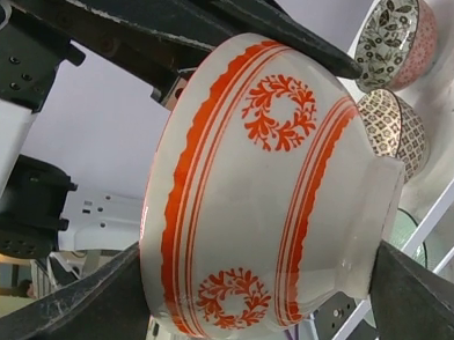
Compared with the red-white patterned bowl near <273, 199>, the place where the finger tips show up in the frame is lower.
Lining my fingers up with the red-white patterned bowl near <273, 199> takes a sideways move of 0.4 cm to the right.
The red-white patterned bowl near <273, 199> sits 12.1 cm from the camera.
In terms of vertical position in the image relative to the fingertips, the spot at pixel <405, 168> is further up.
